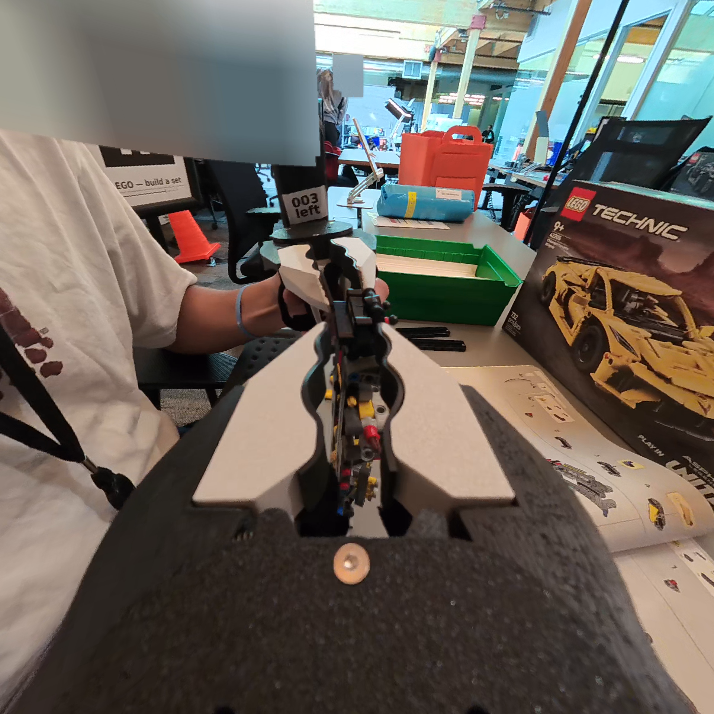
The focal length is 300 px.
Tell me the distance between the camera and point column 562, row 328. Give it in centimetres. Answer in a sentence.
The depth is 47.1cm.
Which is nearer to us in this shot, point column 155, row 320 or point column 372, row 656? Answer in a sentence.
Point column 372, row 656 is nearer.
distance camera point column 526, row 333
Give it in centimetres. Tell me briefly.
Maybe 54.3cm.
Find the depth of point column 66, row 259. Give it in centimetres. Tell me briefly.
24.9cm, roughly.
